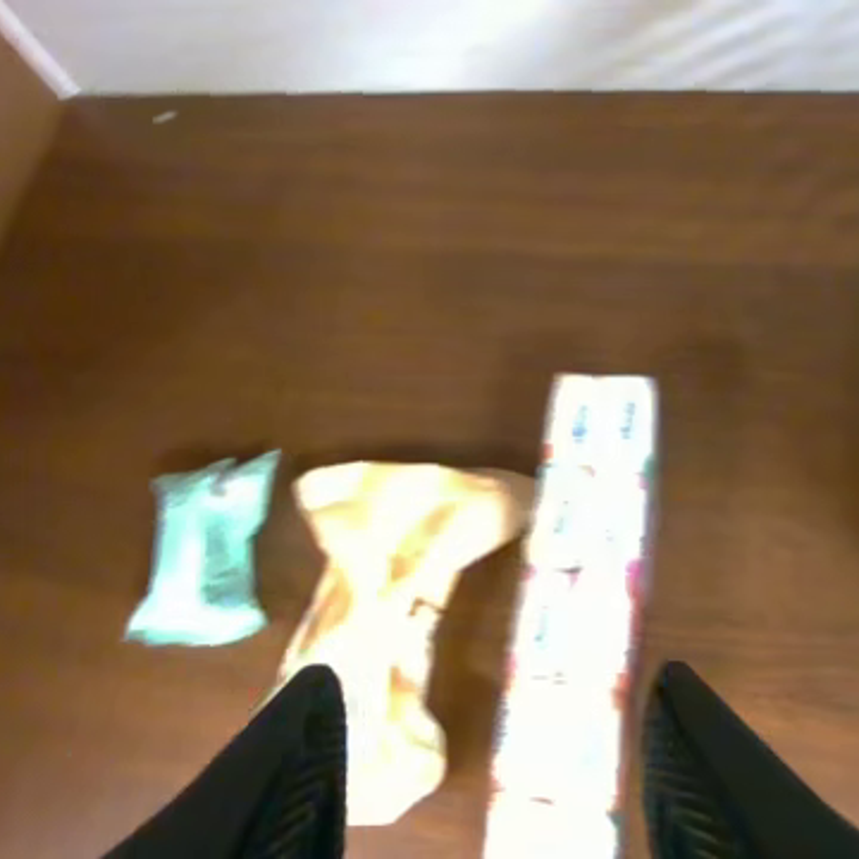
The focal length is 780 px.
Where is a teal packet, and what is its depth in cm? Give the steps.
Position in the image: (208, 549)
Endpoints: (193, 646), (209, 465)
Size in the image = √((209 − 193)² + (646 − 465)²) = 182 px
Actual size ≈ 10.8 cm
Distance = focal length × actual size / size in the image = 780 × 10.8 / 182 = 46.3 cm
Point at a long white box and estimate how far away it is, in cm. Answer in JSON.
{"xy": [576, 600], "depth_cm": 38.4}
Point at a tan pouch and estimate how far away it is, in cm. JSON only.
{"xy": [385, 607], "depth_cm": 43.7}
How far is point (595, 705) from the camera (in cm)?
36.3
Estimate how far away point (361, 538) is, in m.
0.46
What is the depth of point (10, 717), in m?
0.48
